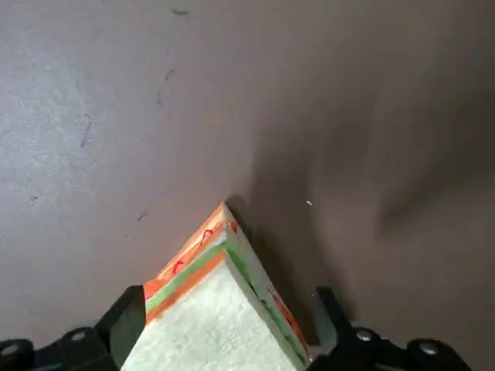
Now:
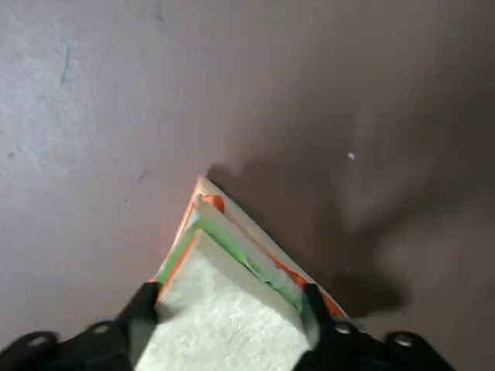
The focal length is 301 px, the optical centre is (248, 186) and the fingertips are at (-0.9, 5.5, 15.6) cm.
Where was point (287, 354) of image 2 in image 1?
[263, 365]
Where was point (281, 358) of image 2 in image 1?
[256, 368]
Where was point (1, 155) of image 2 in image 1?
[27, 198]
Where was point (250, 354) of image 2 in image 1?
[232, 362]
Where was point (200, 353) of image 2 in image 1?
[187, 357]
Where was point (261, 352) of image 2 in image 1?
[241, 361]
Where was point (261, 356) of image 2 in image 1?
[238, 365]
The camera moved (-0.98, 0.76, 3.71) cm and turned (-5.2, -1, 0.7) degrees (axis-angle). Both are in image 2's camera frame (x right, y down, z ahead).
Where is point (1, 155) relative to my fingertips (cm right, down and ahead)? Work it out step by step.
In image 1: (27, 198)
Lens distortion: small
Without the rotation = (27, 198) rotated by (5.2, 1, -0.7) degrees = (35, 173)
Disparity in x = 35 - 1 = 34 px
Pixels from centre = 35 - 248 = -213 px
Depth = (focal length × move right - pixels from centre × move ahead) / disparity = (301 × (-0.98) - (-213) × 3.71) / 34 = (-294.98 - (-790.23)) / 34 = 495.25 / 34 = 14.6 cm
Right of the camera = (x - centre x) × depth / focal length = (1 - 248) × 14.6 / 301 = -12.0 cm
Down from the camera = (y - centre y) × depth / focal length = (155 - 186) × 14.6 / 301 = -1.5 cm
From the fingertips = (right, down, depth) - fingertips = (-12.0, -1.5, 14.6) - (-0.9, 5.5, 15.6) = (-11.1, -7.0, -1.0) cm
Between the fingers? no
